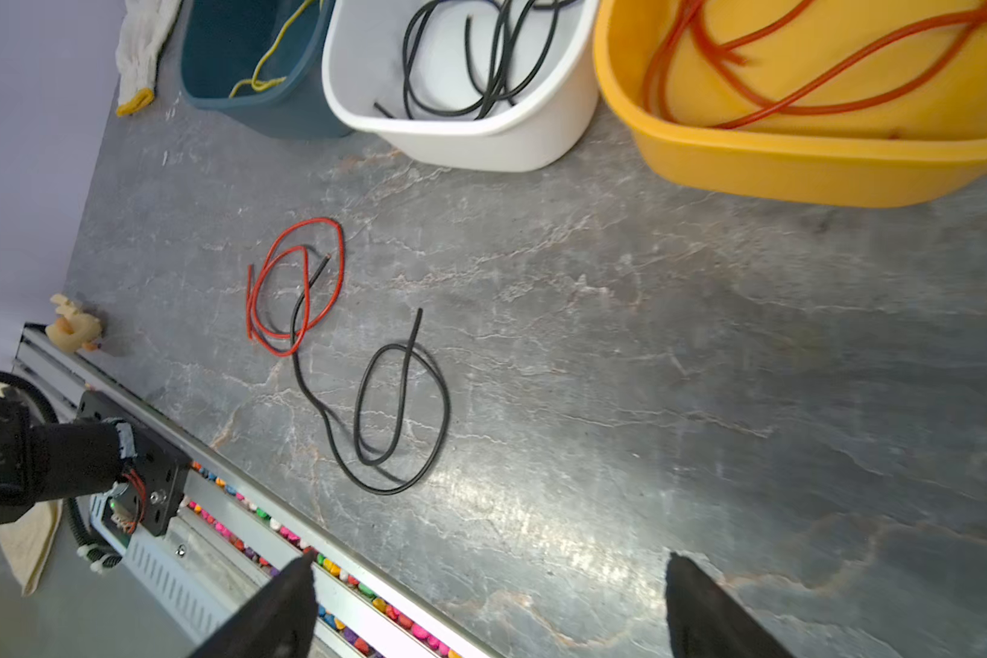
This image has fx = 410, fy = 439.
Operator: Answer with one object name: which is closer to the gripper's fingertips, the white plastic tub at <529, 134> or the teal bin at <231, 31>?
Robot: The white plastic tub
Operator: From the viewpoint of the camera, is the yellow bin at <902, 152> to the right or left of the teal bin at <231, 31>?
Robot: Right
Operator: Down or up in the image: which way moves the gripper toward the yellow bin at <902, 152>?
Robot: Up
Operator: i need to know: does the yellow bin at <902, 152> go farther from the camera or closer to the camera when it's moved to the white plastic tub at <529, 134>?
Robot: Farther
